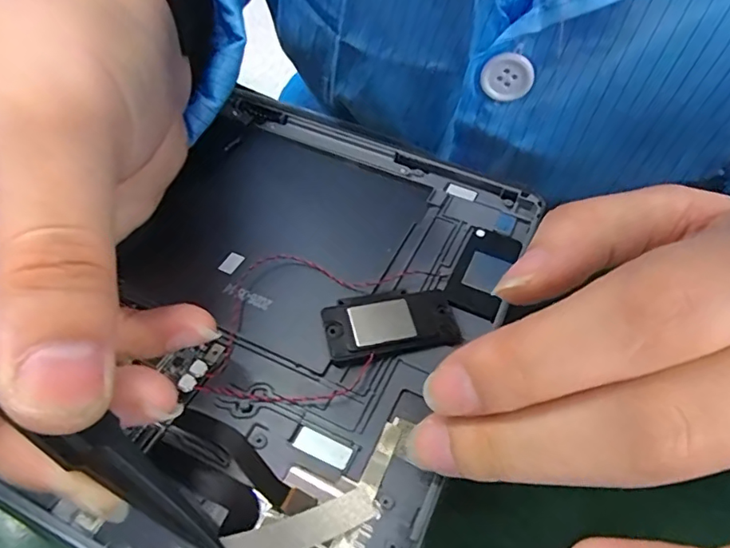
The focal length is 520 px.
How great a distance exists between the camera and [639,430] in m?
0.087

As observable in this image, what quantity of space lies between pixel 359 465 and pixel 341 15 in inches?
7.09

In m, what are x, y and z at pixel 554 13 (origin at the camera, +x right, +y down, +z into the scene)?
(0.065, -0.088, 0.175)

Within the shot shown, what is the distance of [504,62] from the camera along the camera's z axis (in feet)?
0.653

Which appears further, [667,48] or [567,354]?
[667,48]

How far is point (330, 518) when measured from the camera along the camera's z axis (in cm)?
12.3

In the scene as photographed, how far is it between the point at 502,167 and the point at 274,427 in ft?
0.513

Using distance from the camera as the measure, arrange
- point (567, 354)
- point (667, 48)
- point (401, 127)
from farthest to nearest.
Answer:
point (401, 127) > point (667, 48) > point (567, 354)

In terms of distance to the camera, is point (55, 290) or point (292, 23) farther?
point (292, 23)

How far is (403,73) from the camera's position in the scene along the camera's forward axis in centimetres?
23.2

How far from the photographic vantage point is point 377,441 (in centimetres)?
13.9

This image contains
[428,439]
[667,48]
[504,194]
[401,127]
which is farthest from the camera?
[401,127]

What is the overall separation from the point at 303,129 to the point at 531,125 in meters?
0.096

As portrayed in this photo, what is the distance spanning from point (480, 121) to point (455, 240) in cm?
6.5

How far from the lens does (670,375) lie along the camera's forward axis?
0.287 feet

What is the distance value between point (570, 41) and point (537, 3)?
2.3 centimetres

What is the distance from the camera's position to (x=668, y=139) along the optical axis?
0.195 meters

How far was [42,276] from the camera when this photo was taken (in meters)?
0.093

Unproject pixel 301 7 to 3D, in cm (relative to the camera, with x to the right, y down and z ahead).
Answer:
(-2.9, -12.0, 23.5)

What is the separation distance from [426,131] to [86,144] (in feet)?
0.584

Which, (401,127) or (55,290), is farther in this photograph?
(401,127)

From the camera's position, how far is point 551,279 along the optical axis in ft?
0.412

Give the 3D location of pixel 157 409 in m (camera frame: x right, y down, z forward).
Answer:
(-0.043, 0.028, 0.109)
